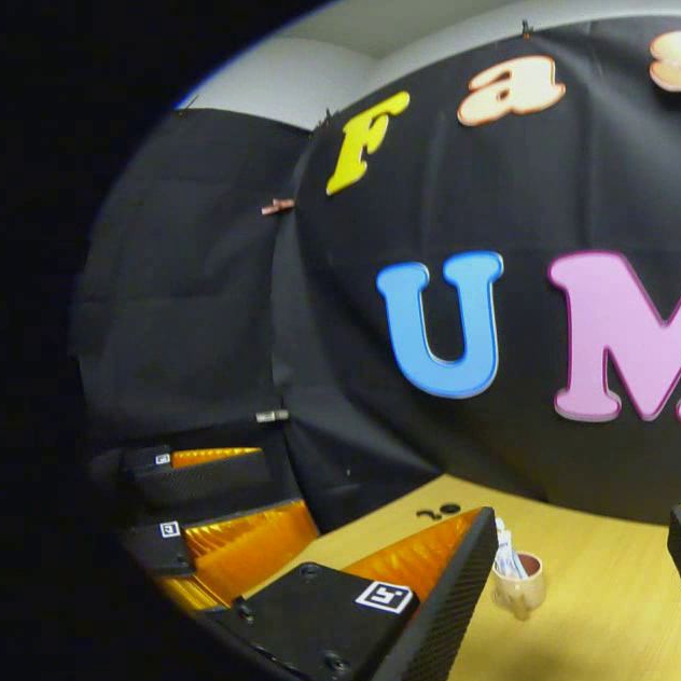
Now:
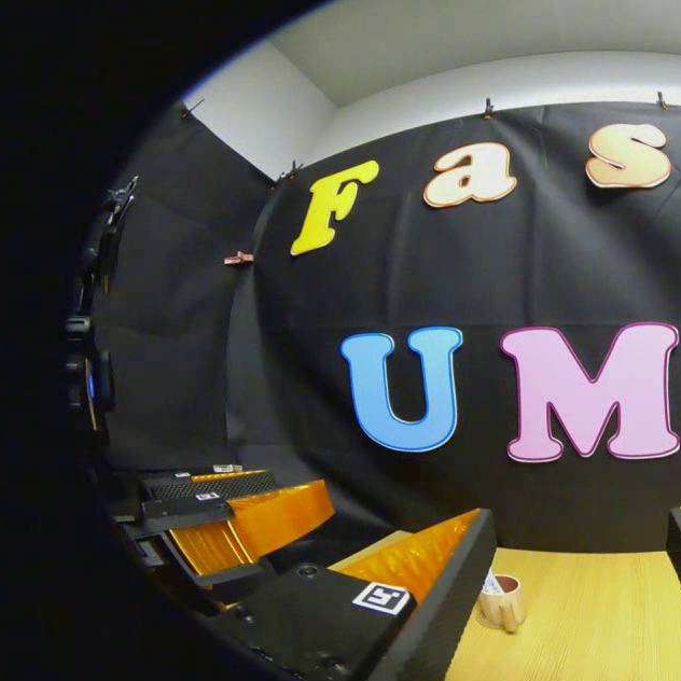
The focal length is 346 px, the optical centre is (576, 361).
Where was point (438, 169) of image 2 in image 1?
[472, 88]
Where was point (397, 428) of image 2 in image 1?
[435, 370]
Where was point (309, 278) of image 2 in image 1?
[344, 214]
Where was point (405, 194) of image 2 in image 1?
[438, 116]
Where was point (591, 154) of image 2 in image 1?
[654, 58]
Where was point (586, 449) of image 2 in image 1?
[649, 411]
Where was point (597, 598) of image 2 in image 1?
[630, 585]
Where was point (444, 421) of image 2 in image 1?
[484, 364]
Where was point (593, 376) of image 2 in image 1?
[665, 318]
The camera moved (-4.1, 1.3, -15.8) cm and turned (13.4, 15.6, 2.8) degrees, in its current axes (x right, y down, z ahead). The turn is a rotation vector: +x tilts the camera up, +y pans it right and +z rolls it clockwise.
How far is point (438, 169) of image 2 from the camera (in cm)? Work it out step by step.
Same point in image 1: (472, 88)
Lens distortion: too large to triangulate
Depth by eye: about 73.6 cm
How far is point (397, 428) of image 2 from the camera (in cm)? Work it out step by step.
Same point in image 1: (435, 370)
Lens distortion: too large to triangulate
Depth by eye: about 69.7 cm
